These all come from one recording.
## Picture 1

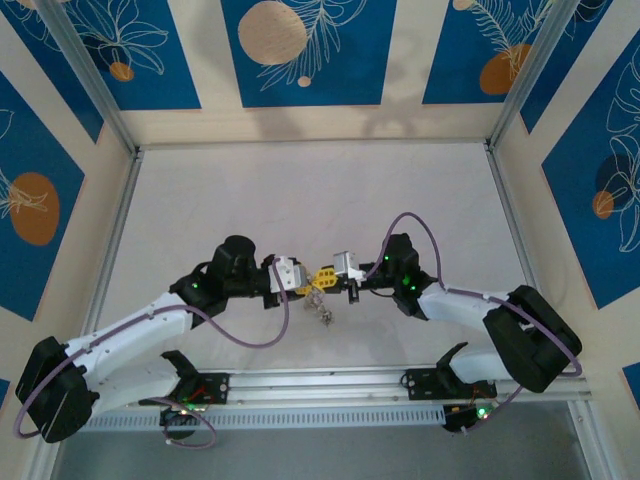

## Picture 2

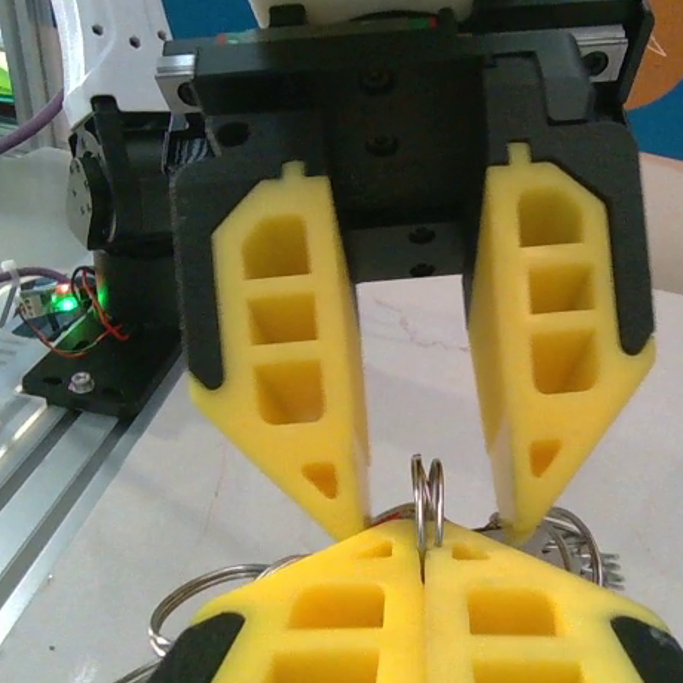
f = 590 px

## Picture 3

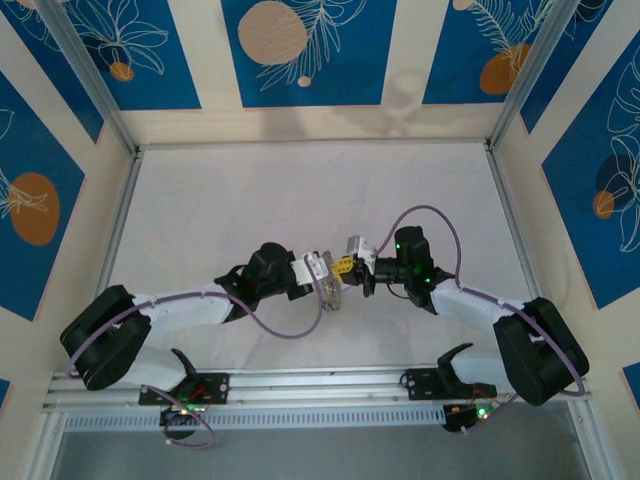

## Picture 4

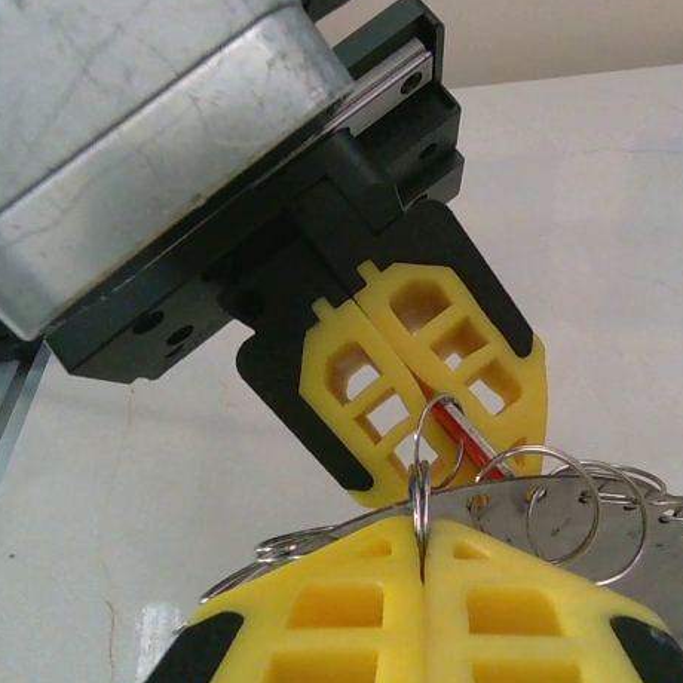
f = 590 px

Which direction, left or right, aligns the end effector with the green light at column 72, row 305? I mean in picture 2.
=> left
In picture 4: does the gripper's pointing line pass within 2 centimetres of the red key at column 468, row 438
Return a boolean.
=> true
